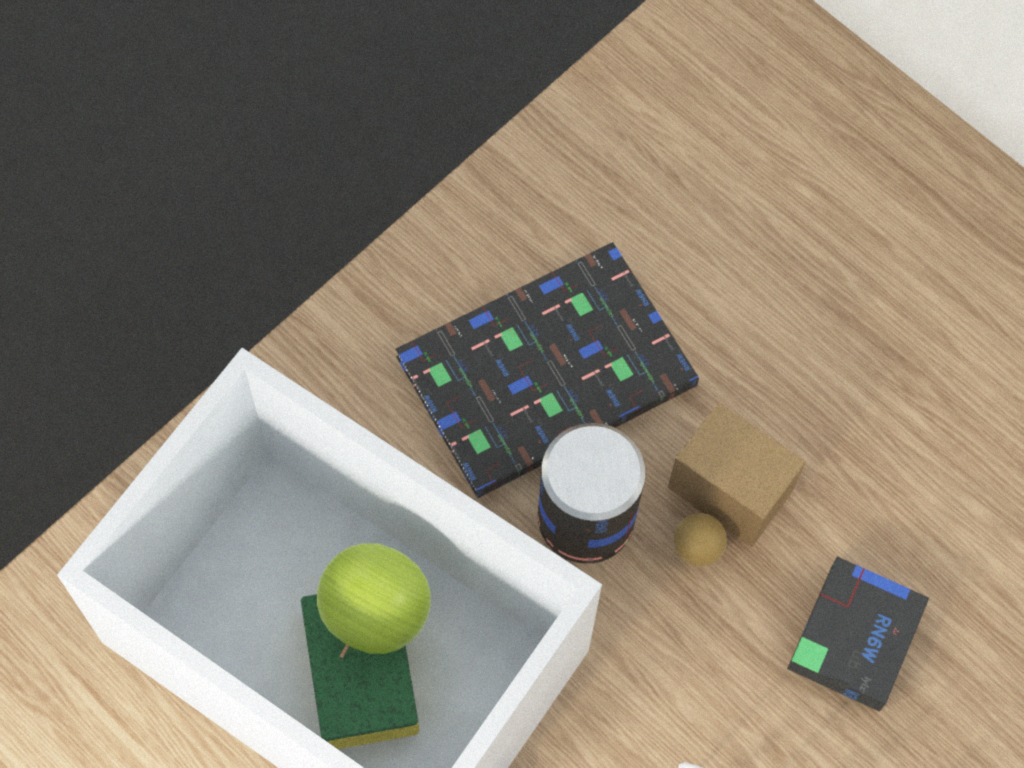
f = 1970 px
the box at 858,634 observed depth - 1.4m
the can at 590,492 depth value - 1.4m
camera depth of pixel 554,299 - 1.6m
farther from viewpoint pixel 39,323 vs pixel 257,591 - pixel 39,323
